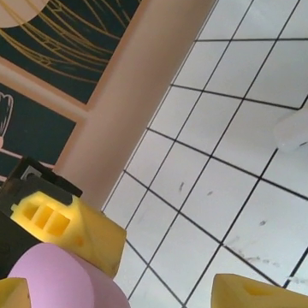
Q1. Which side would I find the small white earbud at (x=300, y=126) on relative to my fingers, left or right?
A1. right

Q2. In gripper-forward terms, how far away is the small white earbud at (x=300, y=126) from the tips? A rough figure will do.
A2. 31cm

